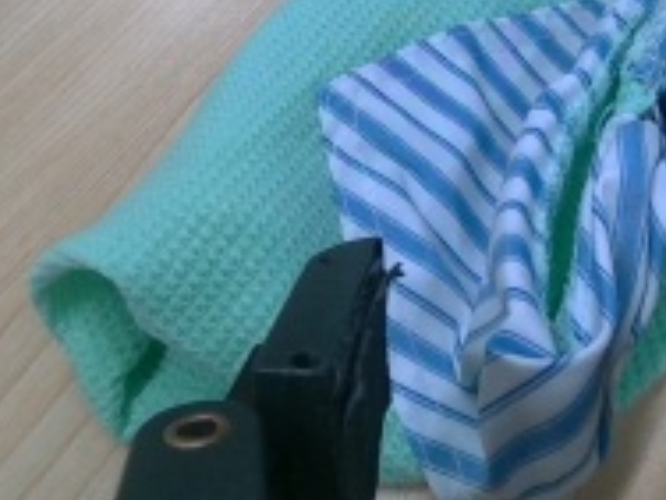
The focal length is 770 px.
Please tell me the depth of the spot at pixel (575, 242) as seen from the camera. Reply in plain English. The distance from the camera to the spot at pixel (575, 242) is 144 mm.
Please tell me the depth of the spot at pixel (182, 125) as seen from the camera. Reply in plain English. The distance from the camera to the spot at pixel (182, 125) is 195 mm.
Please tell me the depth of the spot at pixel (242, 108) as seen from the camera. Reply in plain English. The distance from the camera to the spot at pixel (242, 108) is 174 mm.
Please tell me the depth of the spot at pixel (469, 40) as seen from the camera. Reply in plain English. The distance from the camera to the spot at pixel (469, 40) is 167 mm.
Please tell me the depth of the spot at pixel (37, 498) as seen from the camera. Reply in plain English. The distance from the camera to the spot at pixel (37, 498) is 160 mm.
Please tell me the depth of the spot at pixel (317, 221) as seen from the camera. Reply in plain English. The distance from the camera to the spot at pixel (317, 221) is 164 mm.
